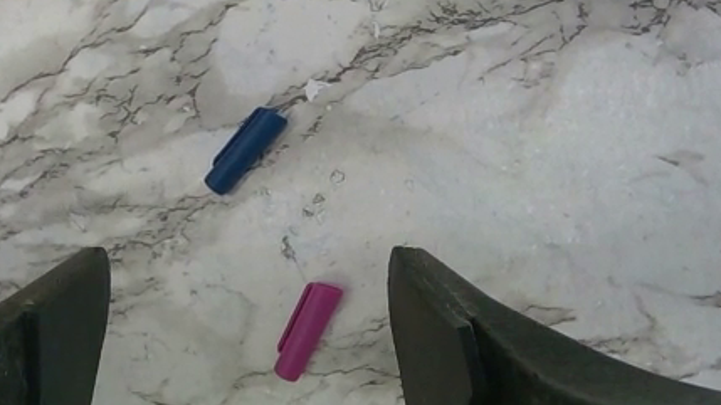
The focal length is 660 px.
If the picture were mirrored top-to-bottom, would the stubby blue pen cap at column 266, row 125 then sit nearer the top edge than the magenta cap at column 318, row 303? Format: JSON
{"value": "no"}

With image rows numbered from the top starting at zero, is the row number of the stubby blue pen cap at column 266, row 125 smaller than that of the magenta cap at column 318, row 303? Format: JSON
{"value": "yes"}

